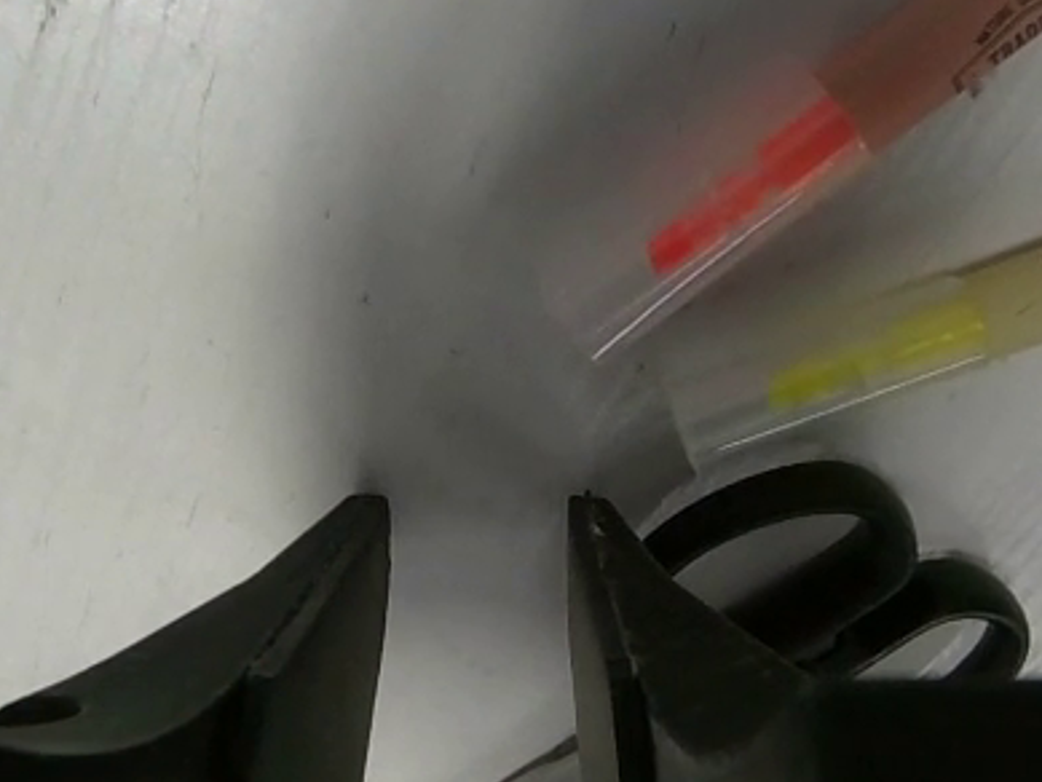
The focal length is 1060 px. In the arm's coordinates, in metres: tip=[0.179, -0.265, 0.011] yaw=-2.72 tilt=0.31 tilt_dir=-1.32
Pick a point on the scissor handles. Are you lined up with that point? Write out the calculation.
Scissor handles: pixel (815, 547)
Where the gripper would land: (474, 515)
Offset right in the image ≈ 0.050 m
Offset up in the image ≈ -0.007 m
Image right, in the arm's axes = (cos(yaw), sin(yaw)) = (cos(-2.72), sin(-2.72)) = (-0.912, -0.409)
Image up, in the arm's axes = (-sin(yaw), cos(yaw)) = (0.409, -0.912)
Move = offset right * image right + offset up * image up = 0.050 * (-0.912, -0.409) + (-0.007) * (0.409, -0.912) = (-0.048, -0.014) m
Goal = tip + move = (0.179, -0.265) + (-0.048, -0.014) = (0.131, -0.279) m
Distance to move = sqrt((-0.048)^2 + (-0.014)^2) = 0.050 m
Lined up (within 0.02 m)? 0.050 >= 0.02, so no
